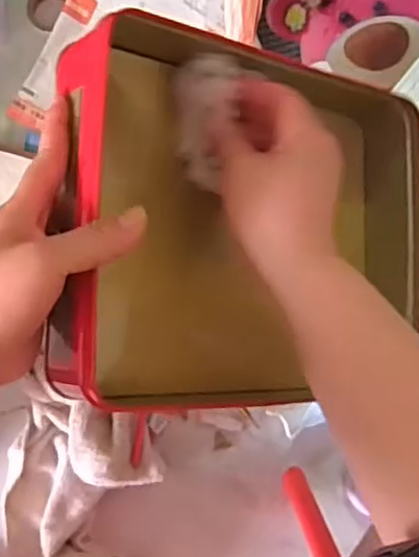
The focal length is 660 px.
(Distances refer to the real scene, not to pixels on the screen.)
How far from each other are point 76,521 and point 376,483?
44.2 cm

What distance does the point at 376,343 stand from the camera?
308 mm

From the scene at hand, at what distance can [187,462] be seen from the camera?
713 millimetres

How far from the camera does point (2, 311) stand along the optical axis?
0.916 ft

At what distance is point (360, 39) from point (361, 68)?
0.035 meters

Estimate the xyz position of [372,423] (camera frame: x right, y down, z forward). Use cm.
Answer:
(7.3, 6.6, 30.2)

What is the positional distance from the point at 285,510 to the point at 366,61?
20.65 inches

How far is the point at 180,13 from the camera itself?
0.760 m

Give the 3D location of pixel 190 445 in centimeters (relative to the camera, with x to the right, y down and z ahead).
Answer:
(-2.2, 18.2, 71.7)

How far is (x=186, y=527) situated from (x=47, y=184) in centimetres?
49.2

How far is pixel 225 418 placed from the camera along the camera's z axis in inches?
28.57

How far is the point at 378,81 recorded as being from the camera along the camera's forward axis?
0.805m

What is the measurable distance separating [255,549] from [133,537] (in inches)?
5.12

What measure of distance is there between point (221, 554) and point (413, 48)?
62.5 centimetres

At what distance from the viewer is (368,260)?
49.6 centimetres

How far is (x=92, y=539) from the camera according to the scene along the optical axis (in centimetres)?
66.9

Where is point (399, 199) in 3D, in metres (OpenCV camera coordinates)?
(0.134, -0.055, 0.478)

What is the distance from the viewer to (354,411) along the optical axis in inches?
12.11
